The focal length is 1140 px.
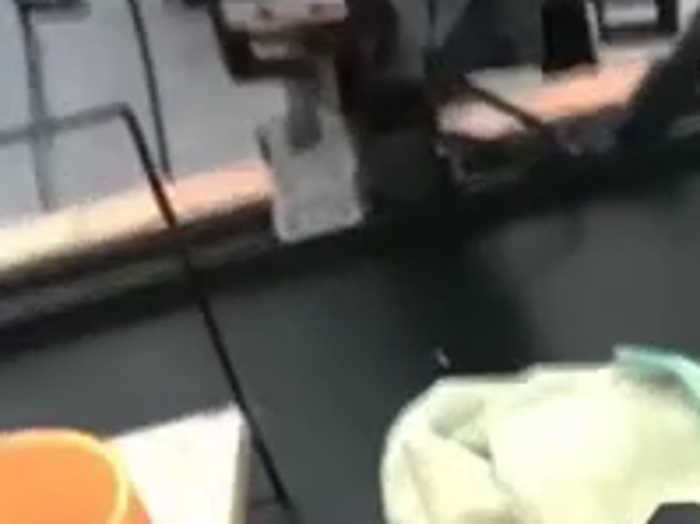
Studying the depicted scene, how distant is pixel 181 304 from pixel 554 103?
0.284m

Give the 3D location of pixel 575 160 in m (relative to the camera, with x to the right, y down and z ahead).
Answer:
(0.138, -0.063, 0.691)

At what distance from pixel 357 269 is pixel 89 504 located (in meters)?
0.347

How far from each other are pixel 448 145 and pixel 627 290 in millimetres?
196

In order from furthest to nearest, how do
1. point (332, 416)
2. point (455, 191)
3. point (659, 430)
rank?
point (455, 191) → point (332, 416) → point (659, 430)

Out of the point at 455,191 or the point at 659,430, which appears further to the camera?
the point at 455,191

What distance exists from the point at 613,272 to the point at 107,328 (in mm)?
289

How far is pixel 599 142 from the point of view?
0.701 metres

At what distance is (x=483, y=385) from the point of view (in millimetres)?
506

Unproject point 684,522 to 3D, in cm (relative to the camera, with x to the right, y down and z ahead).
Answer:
(2.9, 2.3, 9.5)

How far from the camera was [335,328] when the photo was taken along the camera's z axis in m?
0.623

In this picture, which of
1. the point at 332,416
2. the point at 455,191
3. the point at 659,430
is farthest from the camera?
the point at 455,191

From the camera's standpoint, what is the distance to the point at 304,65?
48.0cm

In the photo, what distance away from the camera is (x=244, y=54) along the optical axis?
479 mm

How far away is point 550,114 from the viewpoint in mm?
754

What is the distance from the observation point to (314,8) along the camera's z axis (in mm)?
469

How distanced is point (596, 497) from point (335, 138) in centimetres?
44.5

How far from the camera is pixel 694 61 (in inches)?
27.00

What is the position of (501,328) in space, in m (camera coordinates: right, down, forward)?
(0.078, 0.034, 0.578)

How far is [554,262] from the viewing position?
61.9cm

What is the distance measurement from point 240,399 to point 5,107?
318.4cm

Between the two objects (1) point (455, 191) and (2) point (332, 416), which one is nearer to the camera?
(2) point (332, 416)
